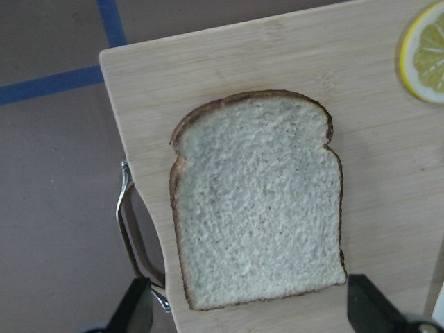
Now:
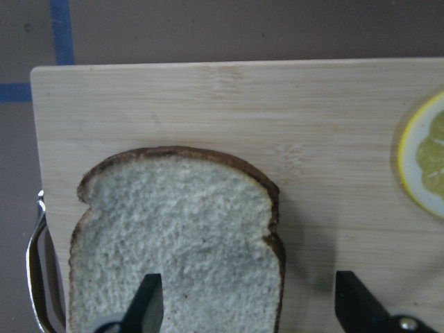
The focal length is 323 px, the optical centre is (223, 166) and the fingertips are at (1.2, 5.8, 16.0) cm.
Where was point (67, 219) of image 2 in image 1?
[154, 177]
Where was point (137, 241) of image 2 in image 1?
[227, 175]
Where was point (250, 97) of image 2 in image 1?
[291, 42]
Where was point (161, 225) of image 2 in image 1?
[244, 156]
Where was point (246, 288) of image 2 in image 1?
[315, 187]
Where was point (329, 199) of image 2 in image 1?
[357, 108]
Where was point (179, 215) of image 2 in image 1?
[257, 145]
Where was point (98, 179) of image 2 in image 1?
[189, 132]
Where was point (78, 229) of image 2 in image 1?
[178, 177]
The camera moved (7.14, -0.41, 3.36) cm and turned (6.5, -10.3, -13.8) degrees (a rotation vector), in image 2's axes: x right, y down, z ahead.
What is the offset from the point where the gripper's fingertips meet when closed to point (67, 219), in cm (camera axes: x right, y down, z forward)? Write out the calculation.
In image 1: (154, 177)
Lens distortion: small
Corrected for the turn = (154, 177) rotated by (-6.5, 10.3, 13.8) degrees = (207, 203)
Parallax in x = 207 - 67 = 140 px
Pixels from centre = 207 - 223 = -16 px
Depth = (focal length * move right - pixels from centre * move ahead) / parallax = (323 * 7.14 - (-16) * 3.36) / 140 = (2306.22 - (-53.76)) / 140 = 2359.98 / 140 = 16.9 cm
Right of the camera = (x - centre x) * depth / focal length = (67 - 223) * 16.9 / 323 = -8.2 cm
Down from the camera = (y - centre y) * depth / focal length = (219 - 166) * 16.9 / 323 = 2.8 cm
From the fingertips = (right, down, depth) - fingertips = (-8.2, 2.8, 16.9) - (1.2, 5.8, 16.0) = (-9.4, -3.0, 0.9) cm
Between the fingers? no
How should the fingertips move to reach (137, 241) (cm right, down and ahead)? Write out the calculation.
In image 1: (227, 175)
Lens distortion: small
Corrected for the turn = (227, 175) rotated by (-6.5, 10.3, 13.8) degrees = (279, 220)
Parallax in x = 279 - 137 = 142 px
Pixels from centre = 279 - 223 = 56 px
Depth = (focal length * move right - pixels from centre * move ahead) / parallax = (323 * 7.14 - 56 * 3.36) / 142 = (2306.22 - 188.16) / 142 = 2118.06 / 142 = 14.9 cm
Right of the camera = (x - centre x) * depth / focal length = (137 - 223) * 14.9 / 323 = -4.0 cm
Down from the camera = (y - centre y) * depth / focal length = (241 - 166) * 14.9 / 323 = 3.5 cm
From the fingertips = (right, down, depth) - fingertips = (-4.0, 3.5, 14.9) - (1.2, 5.8, 16.0) = (-5.2, -2.3, -1.1) cm
Between the fingers? no
